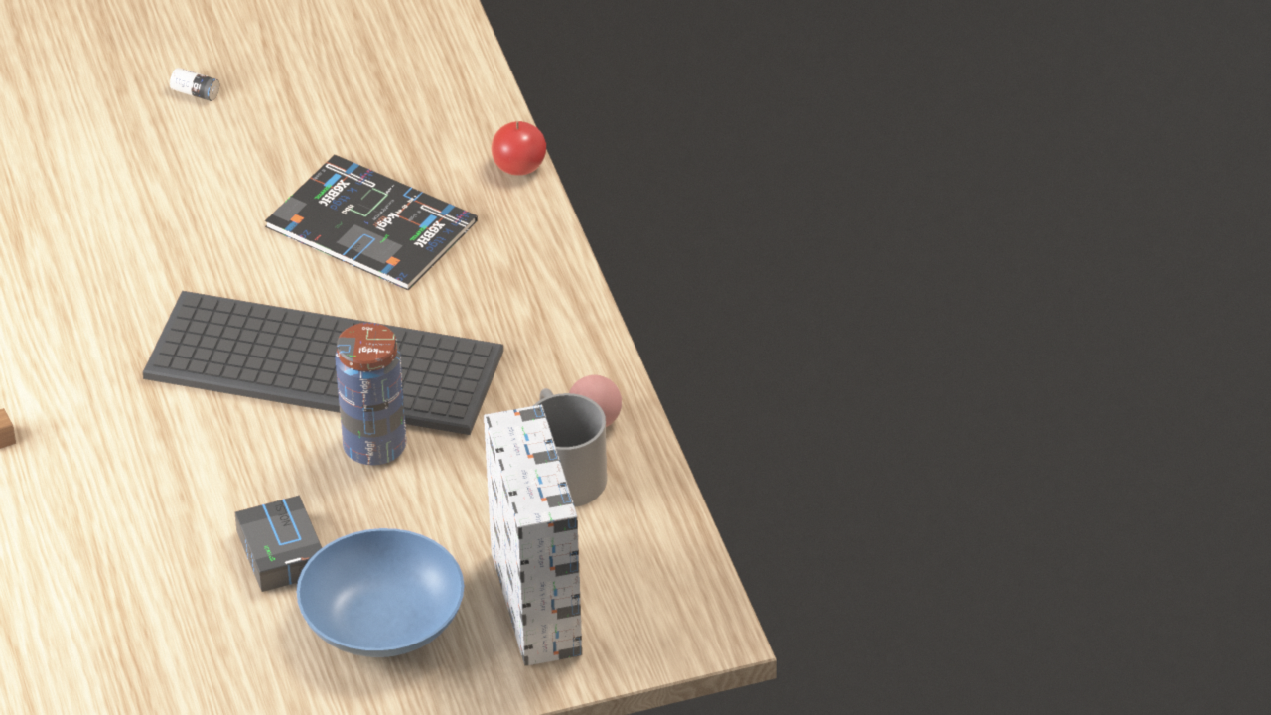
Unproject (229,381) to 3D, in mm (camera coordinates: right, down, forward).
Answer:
(-425, 25, 4656)

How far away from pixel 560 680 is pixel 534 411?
0.266 m

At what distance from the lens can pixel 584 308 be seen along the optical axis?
4.750 metres

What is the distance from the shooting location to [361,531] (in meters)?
4.455

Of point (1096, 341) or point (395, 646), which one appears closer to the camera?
point (395, 646)

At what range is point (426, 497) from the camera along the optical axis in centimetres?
455.0

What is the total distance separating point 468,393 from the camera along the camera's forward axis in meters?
4.634

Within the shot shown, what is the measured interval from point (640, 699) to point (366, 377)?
439 mm

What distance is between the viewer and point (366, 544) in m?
4.460

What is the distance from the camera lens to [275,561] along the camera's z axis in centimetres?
444.6

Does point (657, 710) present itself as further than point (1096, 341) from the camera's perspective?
No

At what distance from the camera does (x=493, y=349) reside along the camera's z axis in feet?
15.374

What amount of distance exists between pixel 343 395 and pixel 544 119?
1.518m

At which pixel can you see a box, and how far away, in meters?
(277, 540), 4.467 meters

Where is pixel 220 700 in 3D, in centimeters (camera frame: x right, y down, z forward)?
(-40.6, 33.6, 435.3)

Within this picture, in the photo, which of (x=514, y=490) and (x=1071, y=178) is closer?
(x=514, y=490)

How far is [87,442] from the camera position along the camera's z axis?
4.614 m

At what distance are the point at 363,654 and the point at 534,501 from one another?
0.243 meters
